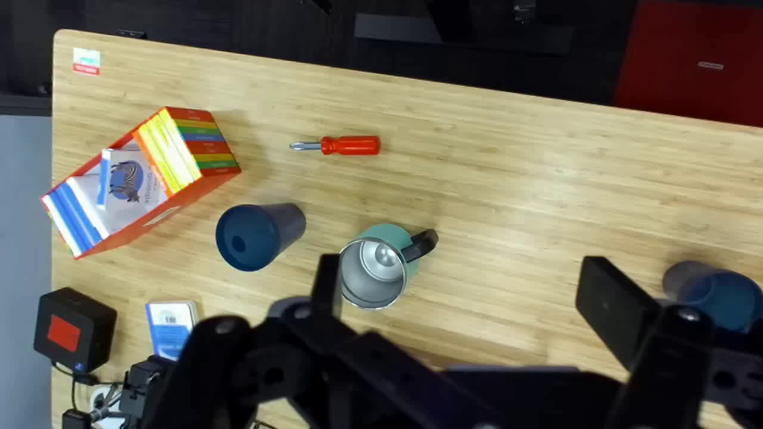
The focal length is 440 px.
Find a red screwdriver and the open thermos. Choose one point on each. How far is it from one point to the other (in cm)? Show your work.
Red screwdriver: at (351, 146), depth ≈ 59.7 cm
Open thermos: at (381, 268), depth ≈ 58.7 cm
Offset in the image plane ≈ 17.1 cm
Depth offset = 59.7 - 58.7 = 1.0 cm
Total distance = sqrt(offset in the image plane^2 + depth offset^2) = sqrt(17.1^2 + 1.0^2) = 17.1 cm
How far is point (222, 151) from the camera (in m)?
0.655
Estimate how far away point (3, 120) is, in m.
1.059
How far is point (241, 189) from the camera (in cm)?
67.6
